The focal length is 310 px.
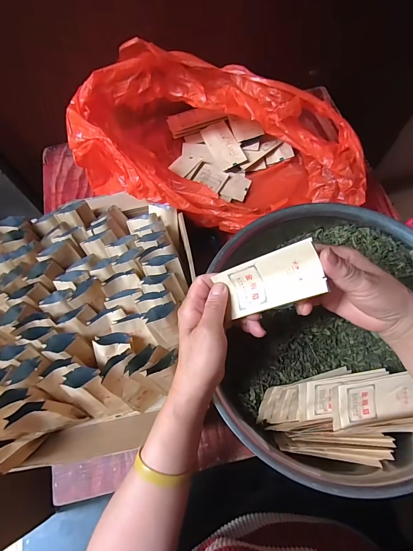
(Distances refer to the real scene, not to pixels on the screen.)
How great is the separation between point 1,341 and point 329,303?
0.415m

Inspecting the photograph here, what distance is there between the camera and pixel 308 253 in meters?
0.276

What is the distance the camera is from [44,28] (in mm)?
578

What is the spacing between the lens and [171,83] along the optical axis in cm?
50.0

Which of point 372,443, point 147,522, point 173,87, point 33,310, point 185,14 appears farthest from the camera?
point 185,14

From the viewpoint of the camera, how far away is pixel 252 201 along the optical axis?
0.551 meters

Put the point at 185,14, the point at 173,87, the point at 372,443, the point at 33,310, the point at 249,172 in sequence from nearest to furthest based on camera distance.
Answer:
the point at 372,443 → the point at 33,310 → the point at 173,87 → the point at 249,172 → the point at 185,14

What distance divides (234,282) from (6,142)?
56.9 centimetres

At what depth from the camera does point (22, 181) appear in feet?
2.168

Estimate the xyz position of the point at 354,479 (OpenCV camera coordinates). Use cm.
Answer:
(15.5, 21.3, 32.2)

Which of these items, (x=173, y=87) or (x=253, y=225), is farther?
(x=173, y=87)

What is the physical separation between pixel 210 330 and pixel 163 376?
114mm

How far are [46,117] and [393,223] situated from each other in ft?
2.230

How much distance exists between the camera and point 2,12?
0.520 meters

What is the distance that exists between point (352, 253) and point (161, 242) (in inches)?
9.48

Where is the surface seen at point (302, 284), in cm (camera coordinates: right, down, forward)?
(8.9, 0.8, 28.4)

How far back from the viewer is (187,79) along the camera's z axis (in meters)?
0.487

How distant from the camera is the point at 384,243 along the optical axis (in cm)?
41.0

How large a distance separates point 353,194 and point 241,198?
0.182m

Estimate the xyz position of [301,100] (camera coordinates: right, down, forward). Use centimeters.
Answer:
(13.5, -24.9, 43.7)

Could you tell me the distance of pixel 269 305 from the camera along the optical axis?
0.299 meters

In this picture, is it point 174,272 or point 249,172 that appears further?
point 249,172

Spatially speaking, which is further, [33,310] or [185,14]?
[185,14]
